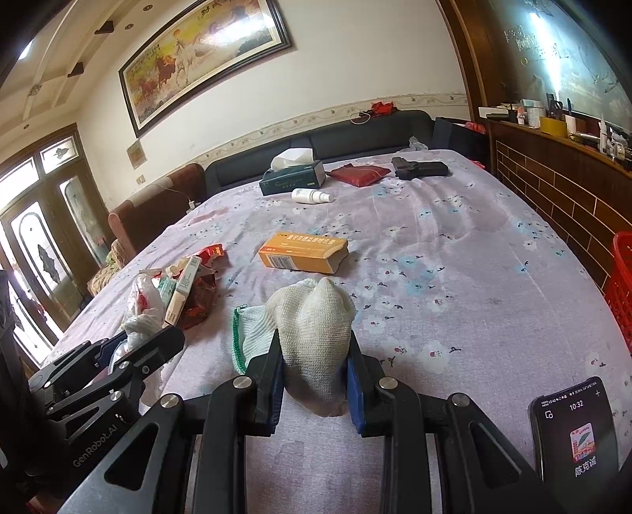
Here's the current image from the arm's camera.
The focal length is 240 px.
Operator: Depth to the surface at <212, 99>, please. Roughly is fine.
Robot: Approximately 1.55 m.
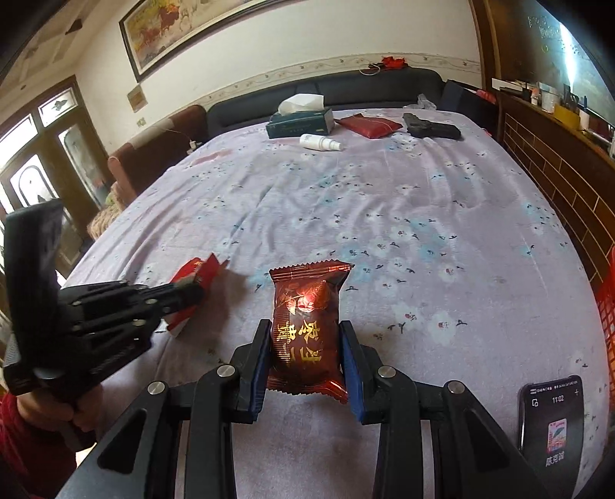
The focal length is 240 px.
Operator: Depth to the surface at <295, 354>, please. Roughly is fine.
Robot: Approximately 0.10 m.
